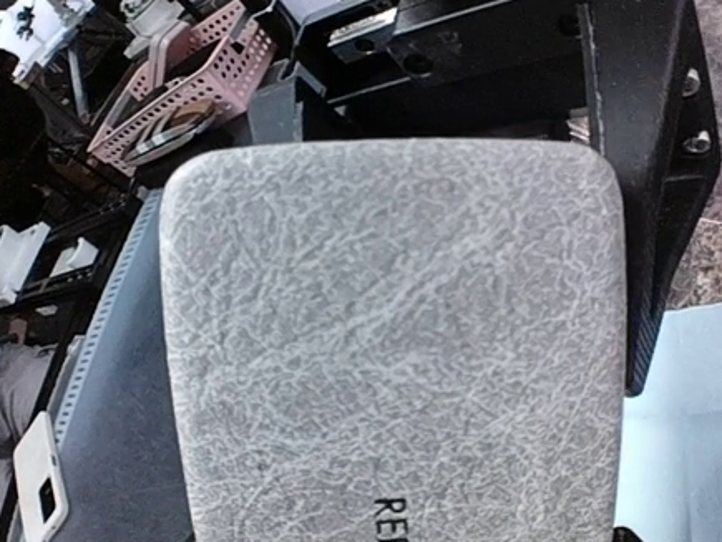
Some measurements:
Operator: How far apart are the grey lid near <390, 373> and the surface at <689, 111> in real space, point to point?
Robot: The distance from the grey lid near <390, 373> to the surface at <689, 111> is 8.7 cm.
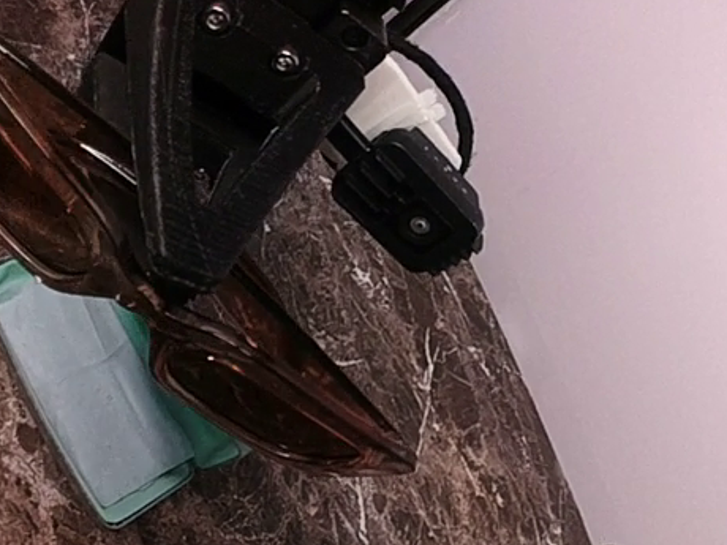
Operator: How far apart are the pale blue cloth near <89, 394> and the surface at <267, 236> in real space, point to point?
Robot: The distance from the pale blue cloth near <89, 394> to the surface at <267, 236> is 22.1 cm.
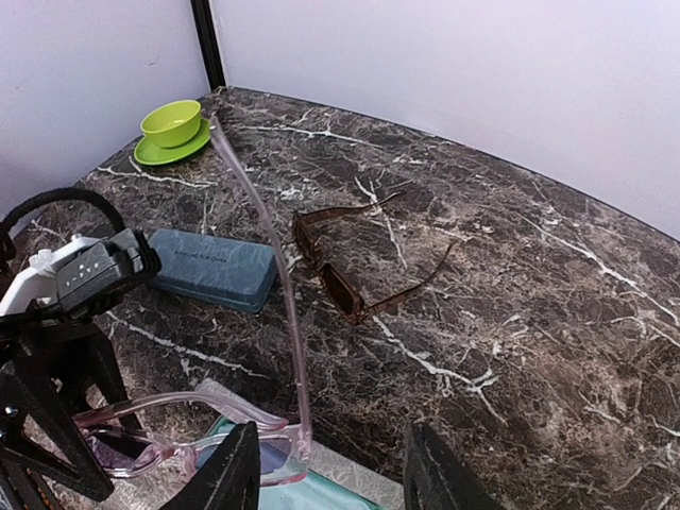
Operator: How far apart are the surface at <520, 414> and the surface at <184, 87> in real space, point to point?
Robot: The distance from the surface at <520, 414> to the surface at <184, 87> is 87.5 cm.
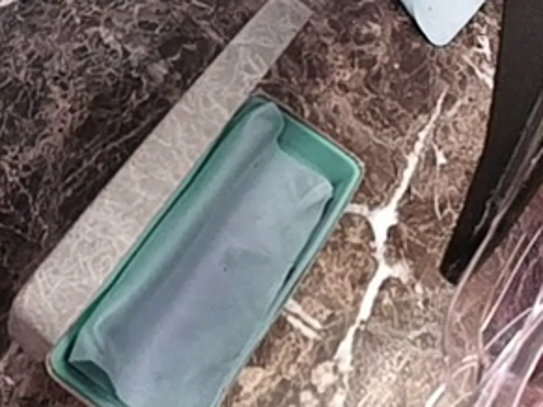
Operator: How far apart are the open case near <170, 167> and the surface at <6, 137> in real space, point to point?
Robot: The distance from the open case near <170, 167> to the surface at <6, 137> is 11.5 cm.
